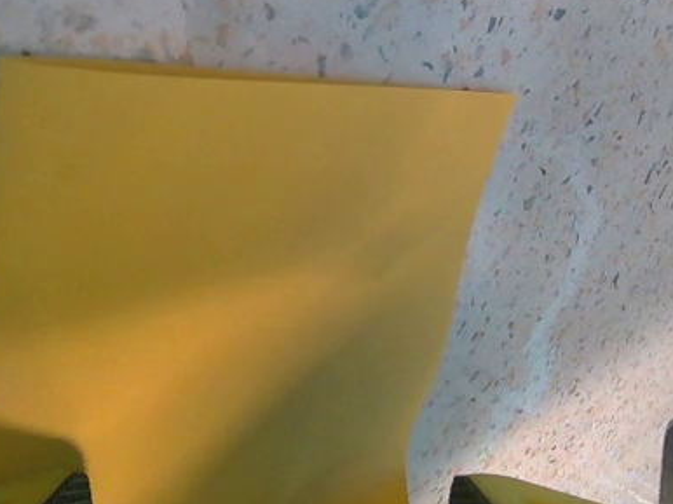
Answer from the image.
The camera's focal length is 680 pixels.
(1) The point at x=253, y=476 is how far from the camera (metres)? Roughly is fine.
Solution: Approximately 0.11m
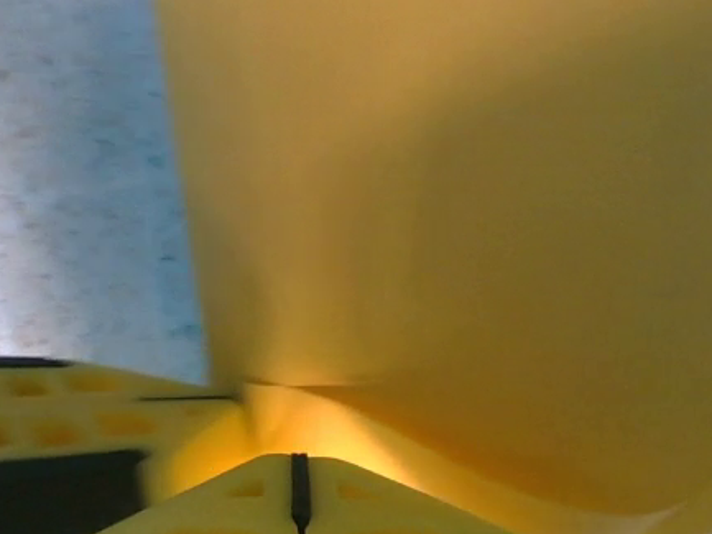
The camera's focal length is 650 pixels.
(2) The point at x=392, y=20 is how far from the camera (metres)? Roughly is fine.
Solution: Approximately 0.09m
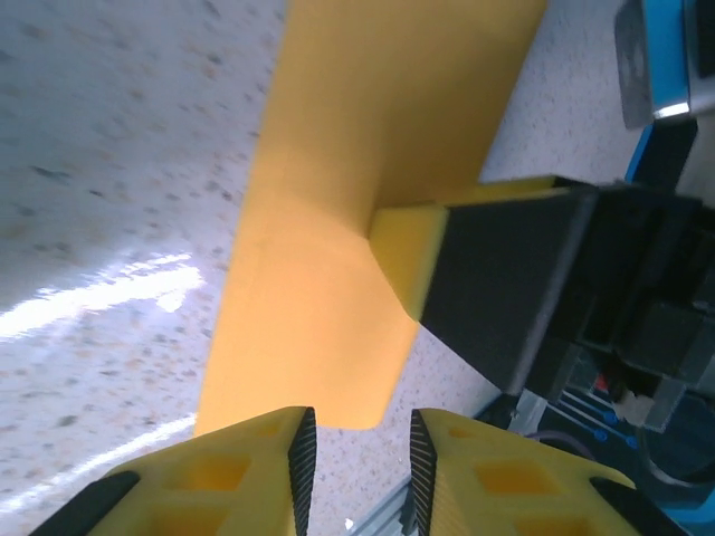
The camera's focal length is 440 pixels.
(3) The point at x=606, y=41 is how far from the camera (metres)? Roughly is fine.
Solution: Approximately 0.28m
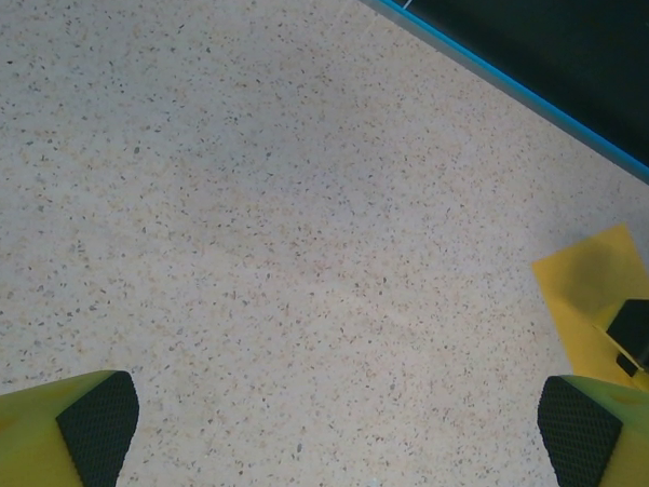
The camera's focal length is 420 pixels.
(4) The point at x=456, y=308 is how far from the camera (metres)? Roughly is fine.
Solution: Approximately 0.37m
